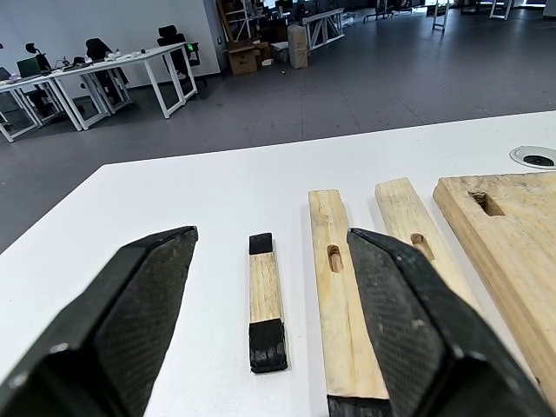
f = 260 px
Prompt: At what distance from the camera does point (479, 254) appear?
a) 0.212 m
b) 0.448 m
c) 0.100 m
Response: a)

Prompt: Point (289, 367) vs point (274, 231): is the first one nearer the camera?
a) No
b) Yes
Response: b)

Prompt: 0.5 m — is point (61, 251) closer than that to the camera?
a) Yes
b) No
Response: a)

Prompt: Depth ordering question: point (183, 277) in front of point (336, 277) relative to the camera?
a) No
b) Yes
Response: b)

